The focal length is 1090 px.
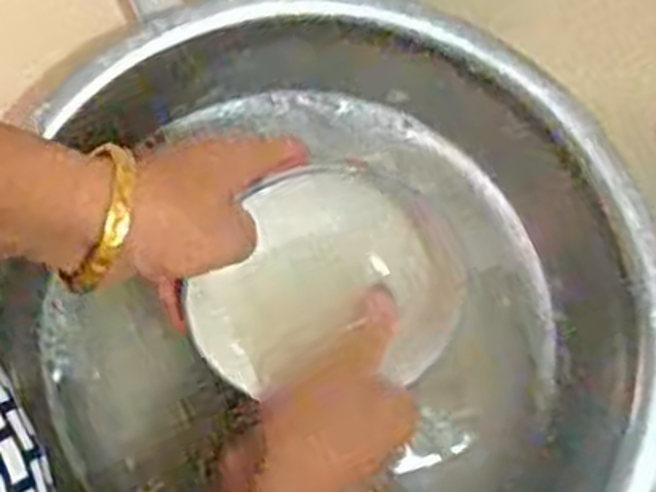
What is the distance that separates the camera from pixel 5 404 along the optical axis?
42.4cm

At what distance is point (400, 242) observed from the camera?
51.7cm

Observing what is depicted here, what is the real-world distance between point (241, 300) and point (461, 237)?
7.10 inches

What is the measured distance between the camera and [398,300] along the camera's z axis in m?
0.510

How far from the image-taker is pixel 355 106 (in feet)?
2.053

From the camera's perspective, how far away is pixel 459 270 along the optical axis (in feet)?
2.073

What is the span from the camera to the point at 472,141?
24.70 inches

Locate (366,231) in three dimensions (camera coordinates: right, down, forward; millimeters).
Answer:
(17, -7, 516)

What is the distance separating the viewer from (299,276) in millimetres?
506

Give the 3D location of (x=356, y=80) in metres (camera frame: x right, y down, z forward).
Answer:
(0.015, -0.094, 0.622)

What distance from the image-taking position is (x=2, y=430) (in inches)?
16.29

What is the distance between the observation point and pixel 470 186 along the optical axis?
2.067 feet

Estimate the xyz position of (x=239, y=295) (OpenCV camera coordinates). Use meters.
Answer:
(-0.041, 0.023, 0.497)
